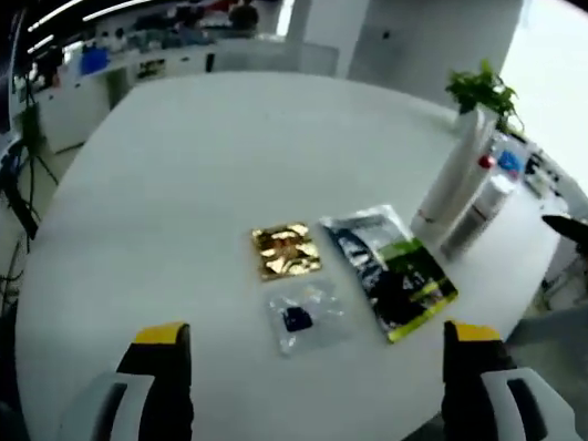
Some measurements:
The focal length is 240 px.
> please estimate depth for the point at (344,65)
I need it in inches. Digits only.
93.5
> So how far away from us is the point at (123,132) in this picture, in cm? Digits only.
38.5
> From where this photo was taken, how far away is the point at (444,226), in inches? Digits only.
10.5
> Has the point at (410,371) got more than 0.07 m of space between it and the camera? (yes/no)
Yes.
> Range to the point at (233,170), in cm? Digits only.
32.3
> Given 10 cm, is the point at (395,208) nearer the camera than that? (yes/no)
No.
